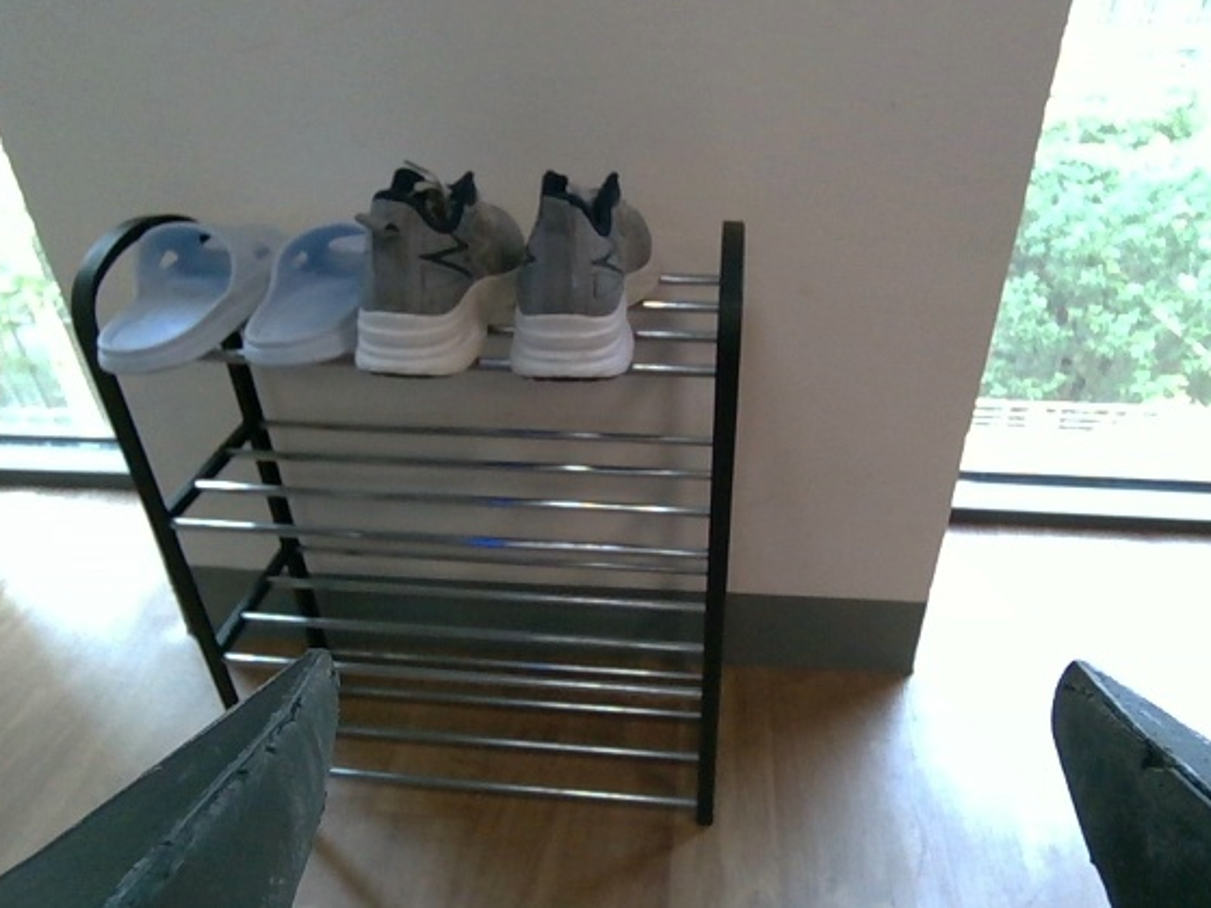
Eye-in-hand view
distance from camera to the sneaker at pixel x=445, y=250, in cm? 58.3 centimeters.
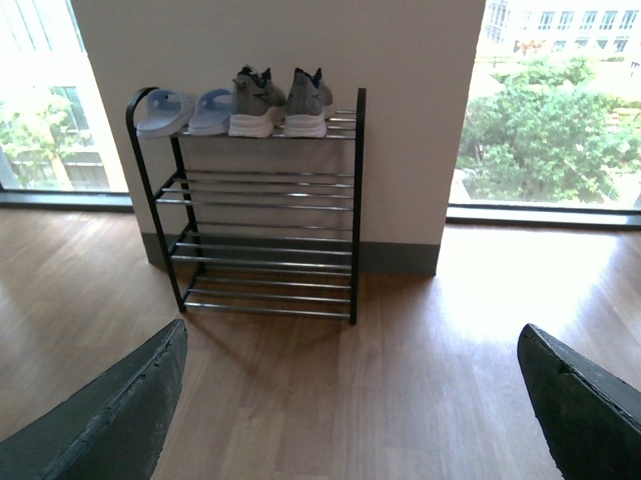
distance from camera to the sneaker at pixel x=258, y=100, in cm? 78.8 centimeters.
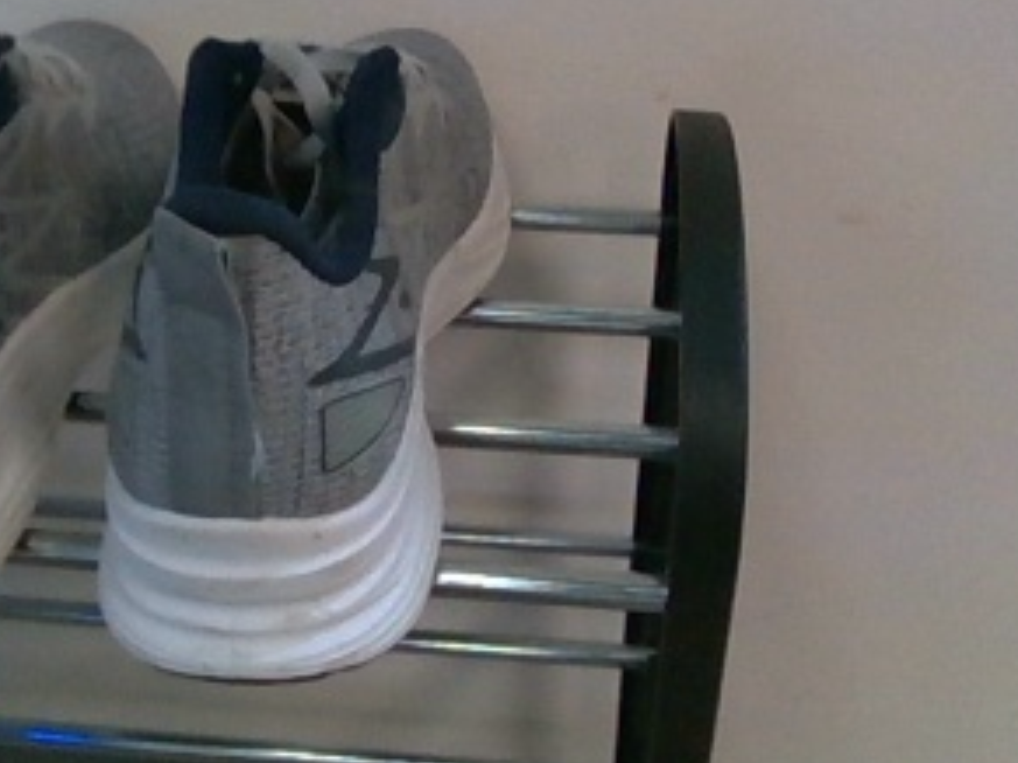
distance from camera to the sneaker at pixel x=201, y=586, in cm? 32.7 centimeters.
